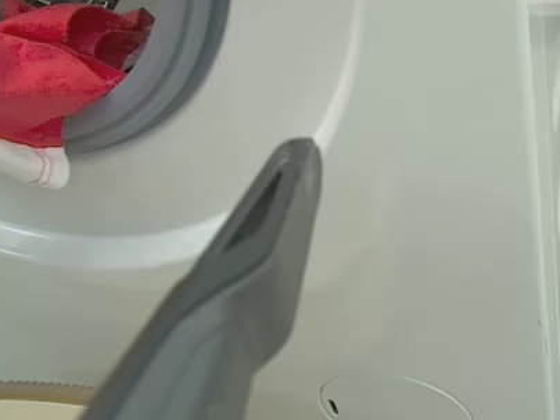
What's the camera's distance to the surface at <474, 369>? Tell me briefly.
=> I'd estimate 40 centimetres.
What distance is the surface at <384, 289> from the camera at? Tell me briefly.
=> It's about 37 centimetres away.
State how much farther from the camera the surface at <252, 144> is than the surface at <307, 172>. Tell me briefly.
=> The gap is 25 centimetres.
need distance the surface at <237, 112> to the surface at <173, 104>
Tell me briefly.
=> I get 3 centimetres.
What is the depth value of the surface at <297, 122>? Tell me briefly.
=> Roughly 33 centimetres from the viewpoint.
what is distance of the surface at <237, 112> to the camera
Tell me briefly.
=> I'd estimate 34 centimetres.
